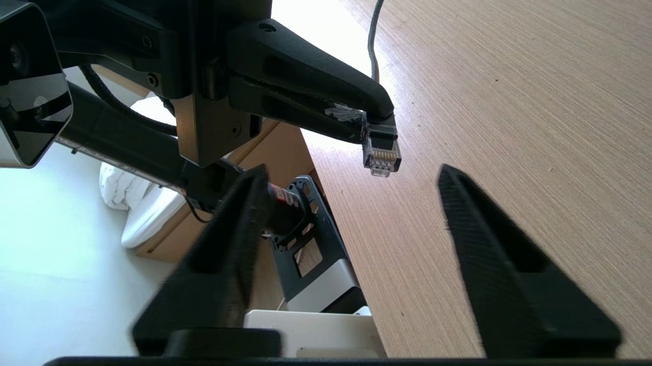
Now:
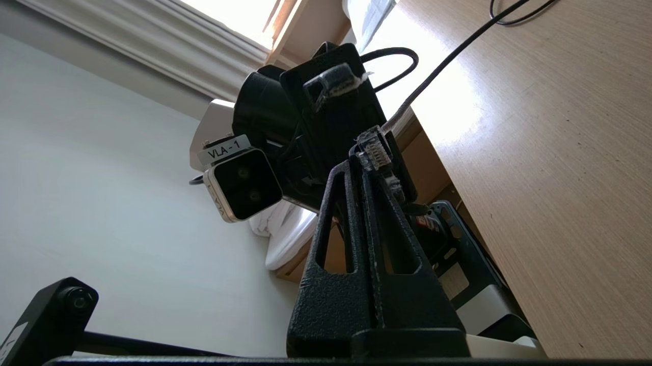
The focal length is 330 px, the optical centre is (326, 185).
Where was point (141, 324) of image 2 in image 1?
out of view
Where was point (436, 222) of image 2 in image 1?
[296, 198]
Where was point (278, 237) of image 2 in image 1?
[139, 210]
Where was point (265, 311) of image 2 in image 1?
[119, 294]
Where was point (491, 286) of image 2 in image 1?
[340, 261]
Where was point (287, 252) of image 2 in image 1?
[148, 228]
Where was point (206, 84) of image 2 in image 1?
hidden
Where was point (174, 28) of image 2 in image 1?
out of view
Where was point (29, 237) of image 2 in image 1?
out of view
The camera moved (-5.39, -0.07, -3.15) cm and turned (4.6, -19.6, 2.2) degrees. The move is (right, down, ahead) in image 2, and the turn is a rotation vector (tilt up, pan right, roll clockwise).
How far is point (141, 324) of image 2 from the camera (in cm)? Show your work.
In image 1: out of view, so can't triangulate
Depth by eye ≈ 124.8 cm
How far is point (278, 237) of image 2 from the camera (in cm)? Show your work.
In image 1: (139, 210)
Lens distortion: small
Corrected for the turn = (139, 210) rotated by (-4.6, 19.6, -2.2) degrees = (269, 237)
Parallax in x = 269 − 278 = -9 px, too small to triangulate
Depth by eye ≈ 176.0 cm
